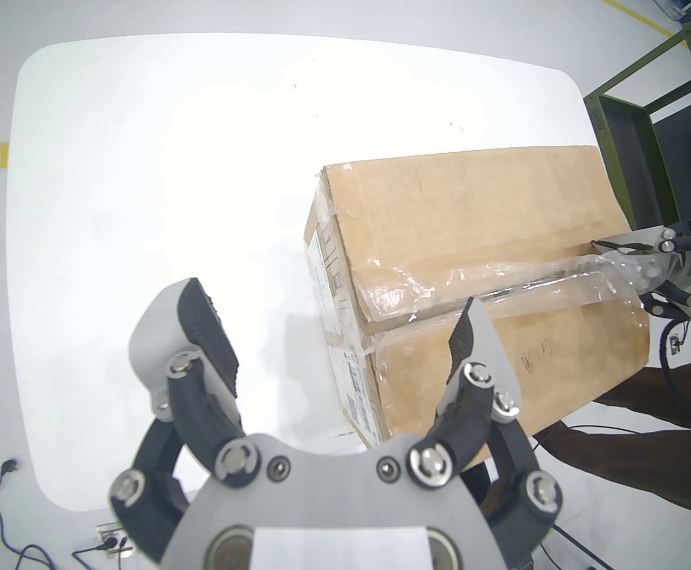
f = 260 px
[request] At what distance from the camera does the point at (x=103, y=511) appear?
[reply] approximately 261 mm
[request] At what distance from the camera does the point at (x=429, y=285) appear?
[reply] approximately 190 mm
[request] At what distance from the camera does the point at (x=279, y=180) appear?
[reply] approximately 343 mm
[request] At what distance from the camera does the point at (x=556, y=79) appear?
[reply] approximately 493 mm
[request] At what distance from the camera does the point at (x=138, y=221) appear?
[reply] approximately 298 mm
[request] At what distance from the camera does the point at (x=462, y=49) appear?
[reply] approximately 1253 mm
